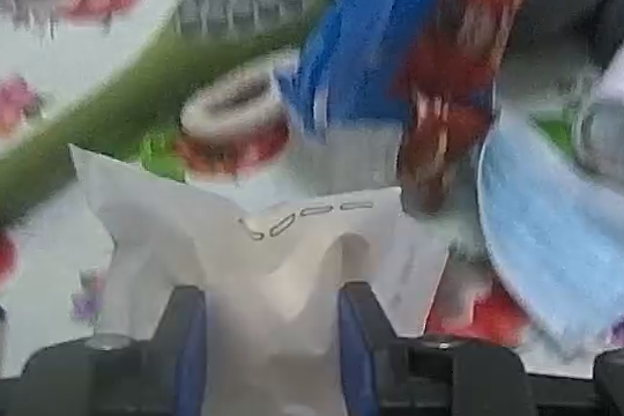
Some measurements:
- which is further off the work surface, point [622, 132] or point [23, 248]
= point [622, 132]
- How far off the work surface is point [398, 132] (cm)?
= 4.4
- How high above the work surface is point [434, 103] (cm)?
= 5.3
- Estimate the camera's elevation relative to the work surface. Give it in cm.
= 31.6
